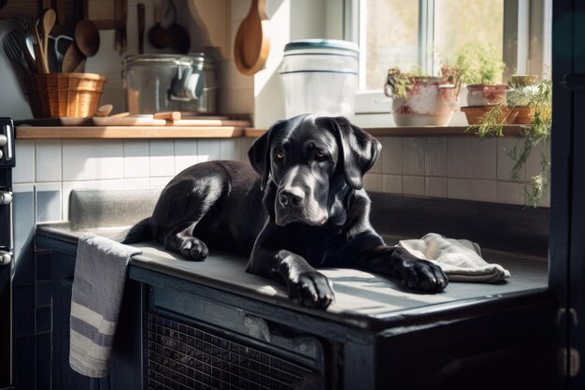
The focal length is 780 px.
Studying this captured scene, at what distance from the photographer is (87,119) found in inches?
94.4

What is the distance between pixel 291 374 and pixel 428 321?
30cm

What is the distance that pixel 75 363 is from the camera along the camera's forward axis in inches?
78.9

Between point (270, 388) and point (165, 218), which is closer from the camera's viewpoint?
point (270, 388)

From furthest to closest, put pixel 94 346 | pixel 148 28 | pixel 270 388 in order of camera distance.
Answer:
pixel 148 28 > pixel 94 346 > pixel 270 388

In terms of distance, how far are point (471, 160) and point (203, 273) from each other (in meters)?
0.80

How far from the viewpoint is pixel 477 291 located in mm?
1458

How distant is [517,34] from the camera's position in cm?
213

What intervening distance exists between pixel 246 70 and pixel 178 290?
3.77 ft

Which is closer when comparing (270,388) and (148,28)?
(270,388)

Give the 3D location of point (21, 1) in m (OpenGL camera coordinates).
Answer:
(-0.88, 0.63, -2.55)

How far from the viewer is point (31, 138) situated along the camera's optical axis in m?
2.30

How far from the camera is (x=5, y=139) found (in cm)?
220

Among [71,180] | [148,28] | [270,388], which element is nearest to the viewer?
[270,388]

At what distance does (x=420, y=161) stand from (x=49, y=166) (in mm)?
1094

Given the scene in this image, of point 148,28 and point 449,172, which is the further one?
point 148,28

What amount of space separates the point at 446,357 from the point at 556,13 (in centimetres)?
66

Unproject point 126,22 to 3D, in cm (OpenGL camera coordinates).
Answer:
(-58, 61, -276)

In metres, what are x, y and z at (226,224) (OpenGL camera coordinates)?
(-0.17, -0.08, -2.07)

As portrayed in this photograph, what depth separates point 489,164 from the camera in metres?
1.99

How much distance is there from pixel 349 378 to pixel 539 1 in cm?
128

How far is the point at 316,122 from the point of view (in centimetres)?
170

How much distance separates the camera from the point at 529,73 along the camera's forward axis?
2104mm
